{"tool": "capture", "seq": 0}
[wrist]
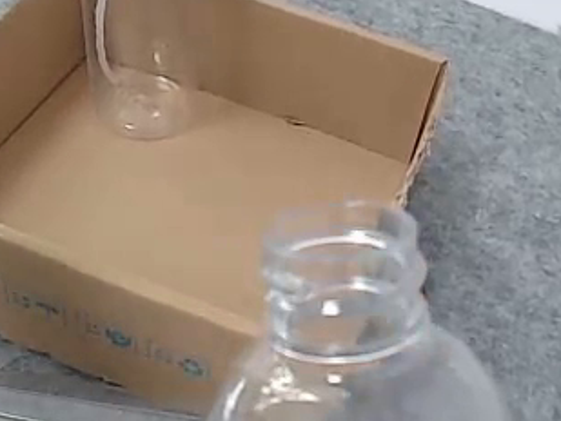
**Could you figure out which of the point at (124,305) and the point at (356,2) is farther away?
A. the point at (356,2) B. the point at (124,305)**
A. the point at (356,2)

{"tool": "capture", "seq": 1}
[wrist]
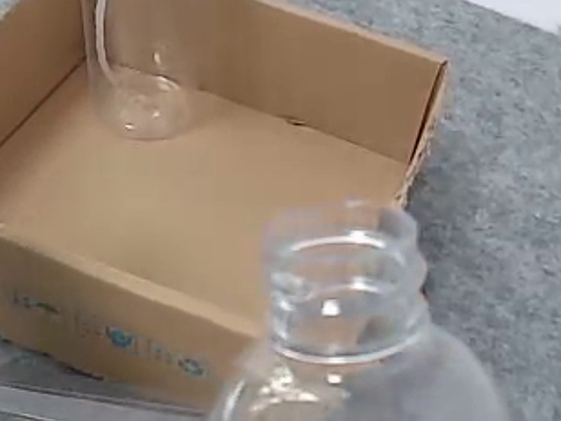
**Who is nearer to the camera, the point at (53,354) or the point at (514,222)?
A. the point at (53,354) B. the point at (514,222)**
A. the point at (53,354)

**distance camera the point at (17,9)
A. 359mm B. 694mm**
A. 359mm

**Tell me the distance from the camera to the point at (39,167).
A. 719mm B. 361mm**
B. 361mm

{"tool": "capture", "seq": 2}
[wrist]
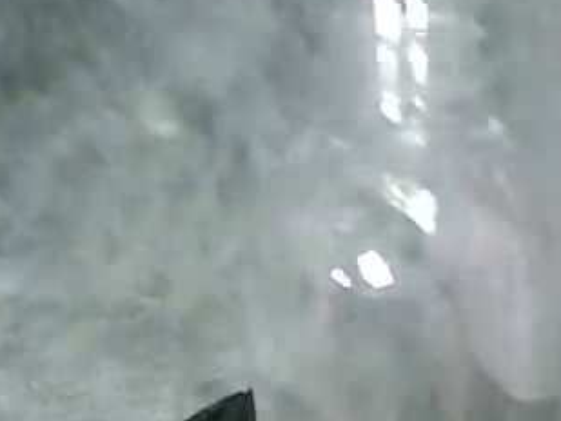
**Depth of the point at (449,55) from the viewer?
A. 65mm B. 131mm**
B. 131mm

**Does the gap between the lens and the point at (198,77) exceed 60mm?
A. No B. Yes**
B. Yes

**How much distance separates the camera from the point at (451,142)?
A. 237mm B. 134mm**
B. 134mm

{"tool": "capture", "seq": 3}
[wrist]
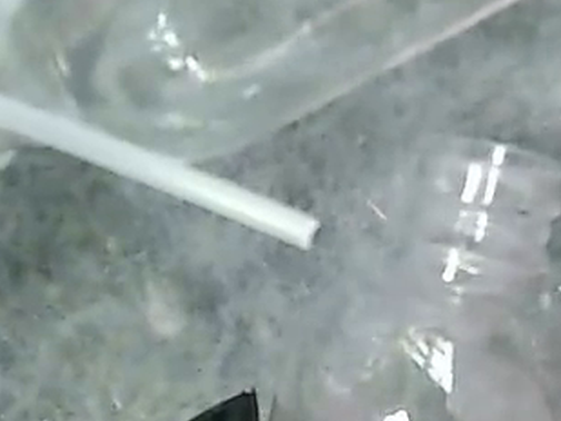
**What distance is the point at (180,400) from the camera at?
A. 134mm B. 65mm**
A. 134mm

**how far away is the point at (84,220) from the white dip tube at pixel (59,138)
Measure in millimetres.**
13mm.

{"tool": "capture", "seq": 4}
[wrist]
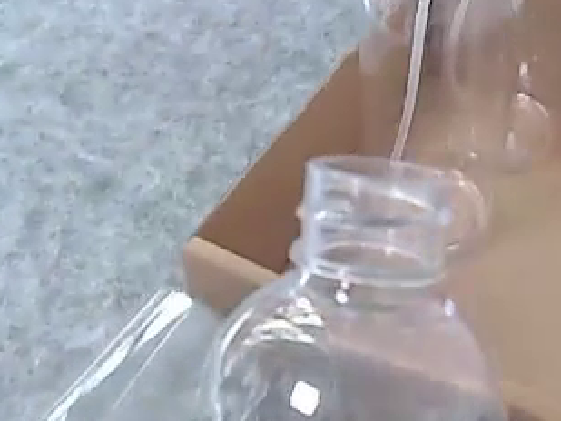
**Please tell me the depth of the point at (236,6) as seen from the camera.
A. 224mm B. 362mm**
B. 362mm

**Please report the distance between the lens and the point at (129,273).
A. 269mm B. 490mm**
A. 269mm

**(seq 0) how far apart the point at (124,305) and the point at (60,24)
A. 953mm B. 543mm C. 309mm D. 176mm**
D. 176mm

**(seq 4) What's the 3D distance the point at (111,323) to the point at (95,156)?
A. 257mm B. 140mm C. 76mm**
C. 76mm

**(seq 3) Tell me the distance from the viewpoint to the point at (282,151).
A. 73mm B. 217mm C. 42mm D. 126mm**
D. 126mm

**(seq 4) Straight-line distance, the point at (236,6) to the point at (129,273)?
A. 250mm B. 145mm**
B. 145mm

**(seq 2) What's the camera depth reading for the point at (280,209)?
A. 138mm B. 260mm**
A. 138mm

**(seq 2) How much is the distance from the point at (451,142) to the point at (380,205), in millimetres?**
16mm.

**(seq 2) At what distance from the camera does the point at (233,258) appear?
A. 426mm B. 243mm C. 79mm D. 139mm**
D. 139mm

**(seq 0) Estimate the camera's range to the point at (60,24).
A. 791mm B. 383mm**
B. 383mm

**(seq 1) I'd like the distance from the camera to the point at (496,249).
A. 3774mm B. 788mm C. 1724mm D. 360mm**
D. 360mm

